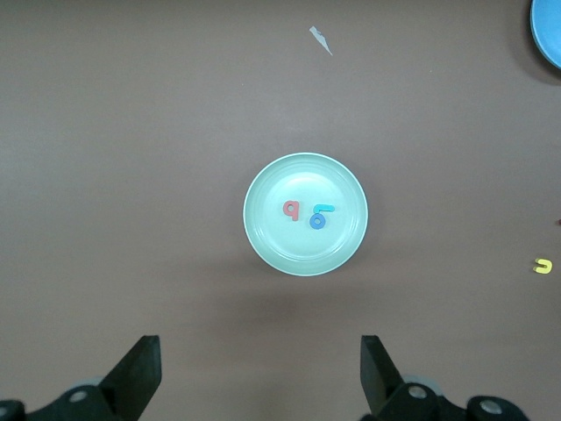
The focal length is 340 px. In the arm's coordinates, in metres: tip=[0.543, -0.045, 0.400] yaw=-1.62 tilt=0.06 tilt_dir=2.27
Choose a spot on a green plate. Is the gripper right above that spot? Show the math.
Green plate: at (304, 206)
Where the gripper would land: (288, 220)
Offset right in the picture ~ 0.027 m
Offset up in the picture ~ 0.023 m
Picture right, in the arm's axes = (cos(yaw), sin(yaw)) = (cos(-1.62), sin(-1.62)) = (-0.049, -0.999)
Picture up, in the arm's axes = (-sin(yaw), cos(yaw)) = (0.999, -0.049)
Move = offset right * picture right + offset up * picture up = 0.027 * (-0.049, -0.999) + 0.023 * (0.999, -0.049) = (0.022, -0.028) m
Target = tip + move = (0.543, -0.045) + (0.022, -0.028) = (0.565, -0.073) m
Length of the move = sqrt(0.022**2 + (-0.028)**2) = 0.036 m
Lined up (within 0.02 m)? 0.036 >= 0.02, so no
